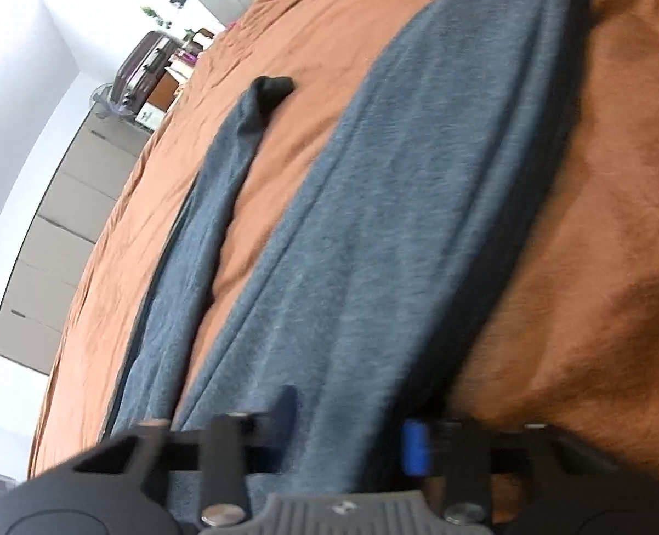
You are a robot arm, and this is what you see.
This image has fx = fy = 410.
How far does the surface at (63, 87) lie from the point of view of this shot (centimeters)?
Roughly 283.3 cm.

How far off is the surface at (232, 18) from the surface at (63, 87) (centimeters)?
Best guess: 259.8 cm.

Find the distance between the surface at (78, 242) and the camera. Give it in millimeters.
That's 3209 mm.

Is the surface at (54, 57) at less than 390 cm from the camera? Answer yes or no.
yes

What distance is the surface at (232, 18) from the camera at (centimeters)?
It's about 134.8 cm away.

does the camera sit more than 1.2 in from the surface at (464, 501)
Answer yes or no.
yes

